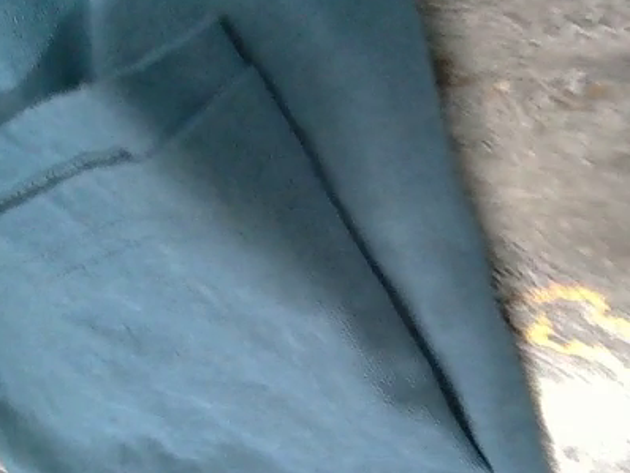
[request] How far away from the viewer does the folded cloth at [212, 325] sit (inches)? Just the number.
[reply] 5.7
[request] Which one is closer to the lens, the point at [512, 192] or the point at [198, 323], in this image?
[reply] point at [512, 192]
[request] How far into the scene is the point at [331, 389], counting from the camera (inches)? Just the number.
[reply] 5.3
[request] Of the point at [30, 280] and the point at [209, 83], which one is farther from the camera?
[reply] point at [30, 280]
